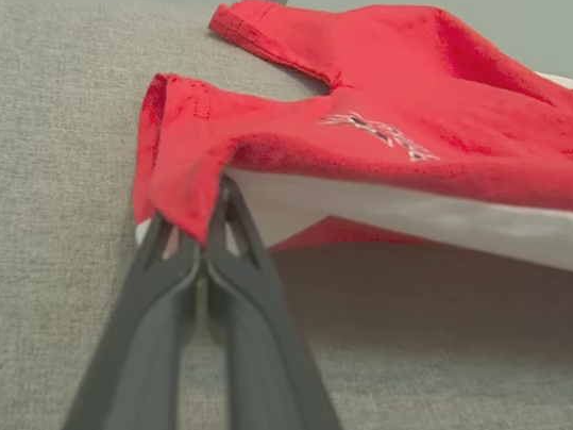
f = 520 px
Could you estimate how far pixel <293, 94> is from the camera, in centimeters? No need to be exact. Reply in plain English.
Pixel <293, 94> lies at roughly 27 cm from the camera.
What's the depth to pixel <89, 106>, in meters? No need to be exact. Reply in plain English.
Seen from the camera, pixel <89, 106> lies at a depth of 0.21 m.
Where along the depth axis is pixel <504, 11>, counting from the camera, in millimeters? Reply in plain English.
The z-distance from the camera to pixel <504, 11> is 776 mm.
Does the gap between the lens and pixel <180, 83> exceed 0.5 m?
No.
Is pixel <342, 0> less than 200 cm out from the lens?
Yes.
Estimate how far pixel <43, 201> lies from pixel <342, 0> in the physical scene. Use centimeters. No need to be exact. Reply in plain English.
Going straight from pixel <342, 0> to pixel <43, 201> covers 62 cm.
